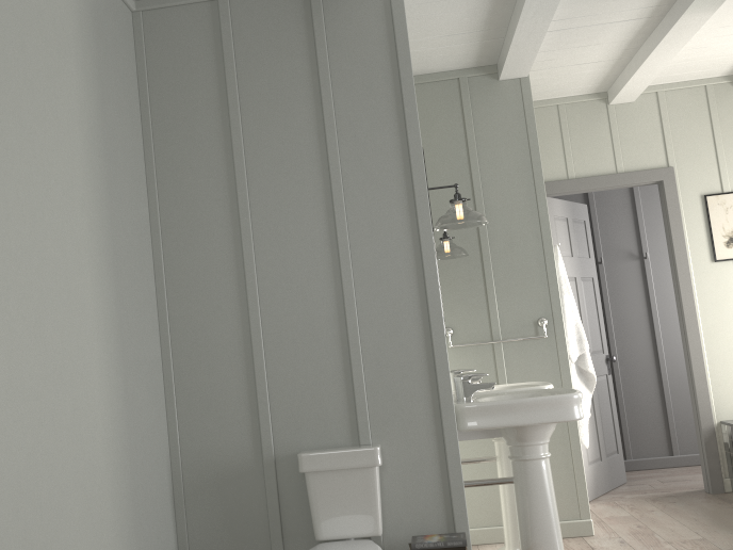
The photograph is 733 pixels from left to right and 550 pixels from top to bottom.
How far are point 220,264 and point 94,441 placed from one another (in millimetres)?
1146

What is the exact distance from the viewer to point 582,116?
672 cm

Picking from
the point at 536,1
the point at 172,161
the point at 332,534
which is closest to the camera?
the point at 332,534

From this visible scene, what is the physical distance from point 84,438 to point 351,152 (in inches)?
66.1

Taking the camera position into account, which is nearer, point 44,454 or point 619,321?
point 44,454

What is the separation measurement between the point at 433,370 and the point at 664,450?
15.0ft

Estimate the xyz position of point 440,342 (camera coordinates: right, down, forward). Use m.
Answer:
(0.30, 0.27, 3.86)

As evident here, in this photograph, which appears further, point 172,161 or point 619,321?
point 619,321

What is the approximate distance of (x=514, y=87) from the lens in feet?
18.8

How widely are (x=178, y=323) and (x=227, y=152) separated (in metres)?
0.75

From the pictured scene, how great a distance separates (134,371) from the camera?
3.50m

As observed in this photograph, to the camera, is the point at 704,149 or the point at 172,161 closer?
the point at 172,161

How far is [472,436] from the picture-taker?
4.21 m

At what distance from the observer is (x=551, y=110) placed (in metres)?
6.73

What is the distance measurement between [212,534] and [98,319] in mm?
1184

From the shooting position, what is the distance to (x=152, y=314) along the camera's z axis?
3.84 m

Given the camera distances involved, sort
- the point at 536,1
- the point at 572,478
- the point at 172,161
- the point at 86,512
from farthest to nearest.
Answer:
1. the point at 572,478
2. the point at 536,1
3. the point at 172,161
4. the point at 86,512

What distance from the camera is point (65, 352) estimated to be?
280 cm

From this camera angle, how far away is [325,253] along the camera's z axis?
3.92 meters

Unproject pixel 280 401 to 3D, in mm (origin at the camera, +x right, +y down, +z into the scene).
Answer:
(-355, 519, 3877)

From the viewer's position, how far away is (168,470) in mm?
3834

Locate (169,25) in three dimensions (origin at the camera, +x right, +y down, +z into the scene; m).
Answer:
(-0.86, -1.09, 4.02)

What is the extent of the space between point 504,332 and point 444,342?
1826 mm
